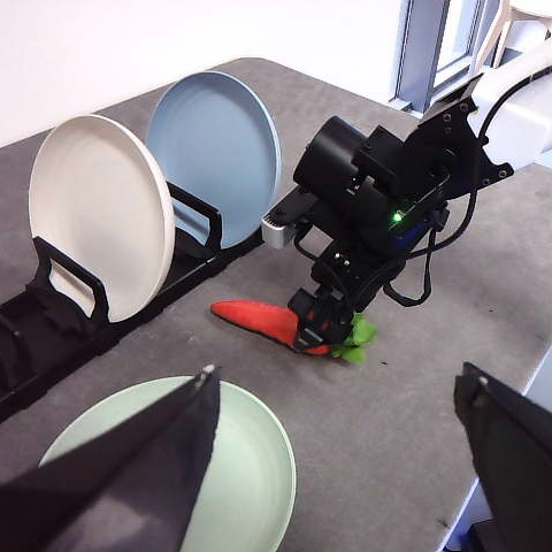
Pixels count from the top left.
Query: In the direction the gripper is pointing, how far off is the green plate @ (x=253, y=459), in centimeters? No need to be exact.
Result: 24 centimeters
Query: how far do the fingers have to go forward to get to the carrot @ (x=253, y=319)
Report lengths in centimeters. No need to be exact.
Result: 38 centimeters
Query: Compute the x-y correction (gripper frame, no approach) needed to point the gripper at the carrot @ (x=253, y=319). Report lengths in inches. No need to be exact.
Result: left 4 inches, then down 6 inches
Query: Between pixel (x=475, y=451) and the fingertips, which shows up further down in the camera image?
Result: pixel (x=475, y=451)
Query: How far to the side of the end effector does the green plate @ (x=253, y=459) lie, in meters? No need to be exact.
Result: left 0.07 meters
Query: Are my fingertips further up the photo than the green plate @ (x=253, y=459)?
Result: yes
